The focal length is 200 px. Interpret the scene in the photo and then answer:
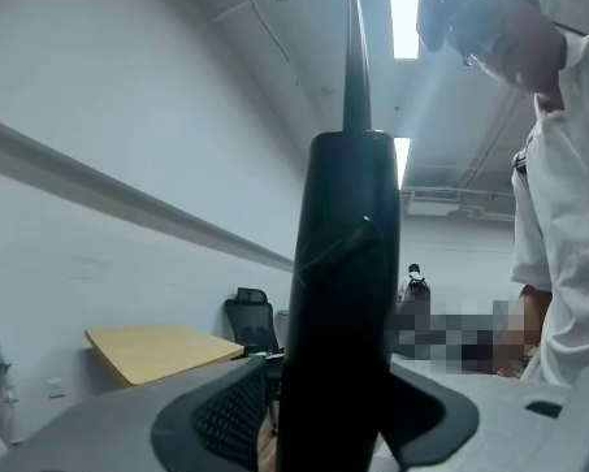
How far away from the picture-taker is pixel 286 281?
117.78 inches

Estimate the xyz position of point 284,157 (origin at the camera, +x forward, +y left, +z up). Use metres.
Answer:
(2.646, 0.150, 1.069)

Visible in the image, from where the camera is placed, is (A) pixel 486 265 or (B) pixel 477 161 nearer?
(B) pixel 477 161

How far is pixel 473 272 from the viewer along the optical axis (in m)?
3.265

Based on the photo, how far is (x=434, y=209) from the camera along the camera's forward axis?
138.91 inches

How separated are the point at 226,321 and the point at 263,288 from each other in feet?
2.295

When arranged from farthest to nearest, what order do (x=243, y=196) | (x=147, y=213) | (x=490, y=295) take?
(x=490, y=295) > (x=243, y=196) > (x=147, y=213)

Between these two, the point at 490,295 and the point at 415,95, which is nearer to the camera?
the point at 415,95

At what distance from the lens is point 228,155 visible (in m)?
1.737

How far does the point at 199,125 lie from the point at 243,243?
115.1cm

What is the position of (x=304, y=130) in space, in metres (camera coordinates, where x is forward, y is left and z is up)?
(2.668, -0.127, 1.500)

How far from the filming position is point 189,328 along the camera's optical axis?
1.207 metres

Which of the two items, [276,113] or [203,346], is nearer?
[203,346]

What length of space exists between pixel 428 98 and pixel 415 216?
276.9cm

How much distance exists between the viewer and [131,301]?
101.7 cm

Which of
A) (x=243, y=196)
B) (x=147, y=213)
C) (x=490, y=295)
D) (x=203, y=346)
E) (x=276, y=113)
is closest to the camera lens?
(x=203, y=346)

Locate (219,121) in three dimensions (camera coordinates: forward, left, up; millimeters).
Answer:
(1599, 665, 1010)

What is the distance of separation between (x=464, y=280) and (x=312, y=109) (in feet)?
14.418

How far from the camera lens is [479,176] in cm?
280.6

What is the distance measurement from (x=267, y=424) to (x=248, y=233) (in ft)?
5.694

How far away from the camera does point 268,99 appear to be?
7.172 ft

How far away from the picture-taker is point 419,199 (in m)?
3.385

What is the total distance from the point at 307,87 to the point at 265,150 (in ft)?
3.015
